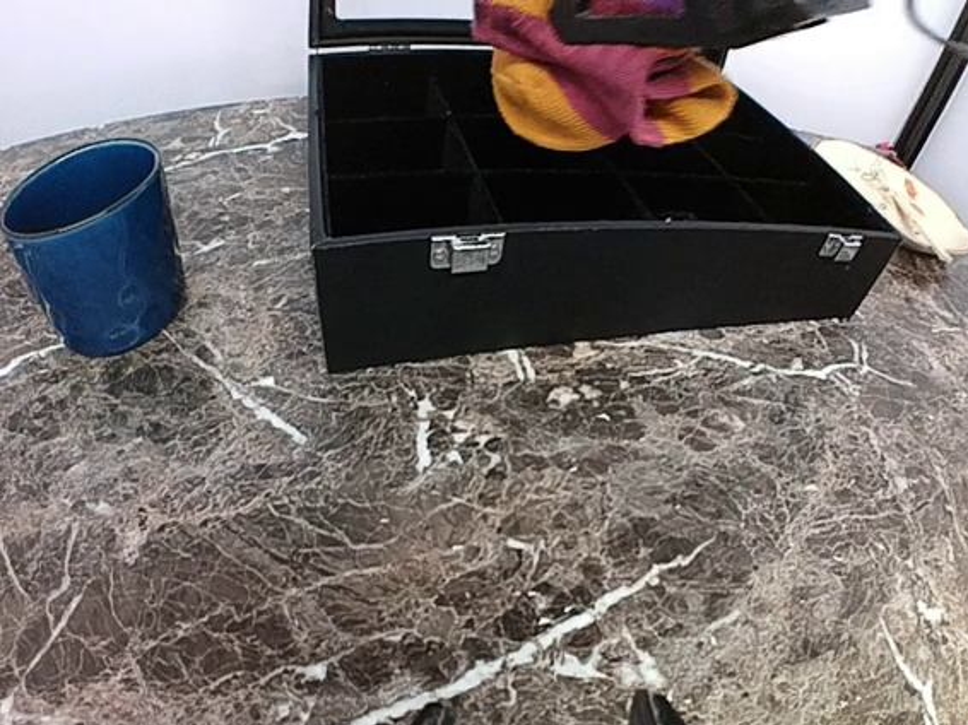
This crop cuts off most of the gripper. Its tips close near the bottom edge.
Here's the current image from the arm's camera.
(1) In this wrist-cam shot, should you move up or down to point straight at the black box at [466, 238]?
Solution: up
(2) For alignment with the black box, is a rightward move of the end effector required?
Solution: No.
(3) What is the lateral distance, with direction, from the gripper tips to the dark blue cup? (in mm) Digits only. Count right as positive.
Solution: -192
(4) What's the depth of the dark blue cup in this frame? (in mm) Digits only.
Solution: 192
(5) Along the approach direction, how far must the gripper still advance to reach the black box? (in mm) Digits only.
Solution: 177
